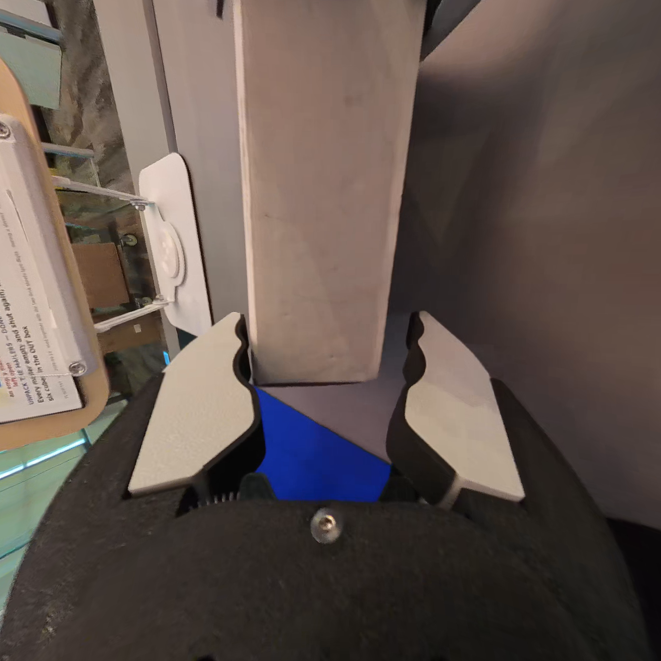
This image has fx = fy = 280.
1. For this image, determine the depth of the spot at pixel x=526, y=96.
11.6 centimetres
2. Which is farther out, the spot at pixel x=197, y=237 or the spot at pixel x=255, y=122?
the spot at pixel x=197, y=237
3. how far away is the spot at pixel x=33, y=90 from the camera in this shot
301.1 centimetres
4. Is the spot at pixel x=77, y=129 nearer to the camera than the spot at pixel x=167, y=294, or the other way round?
the spot at pixel x=167, y=294
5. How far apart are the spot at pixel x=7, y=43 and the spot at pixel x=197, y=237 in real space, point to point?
431.5 centimetres
